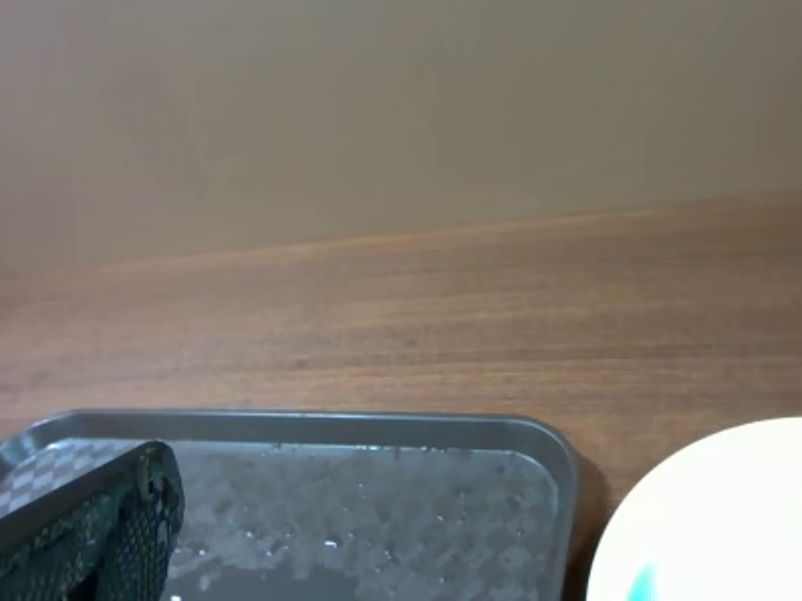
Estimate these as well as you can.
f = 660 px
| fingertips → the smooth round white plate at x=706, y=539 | 225 mm |
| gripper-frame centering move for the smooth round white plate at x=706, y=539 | right: 89 mm, down: 162 mm |
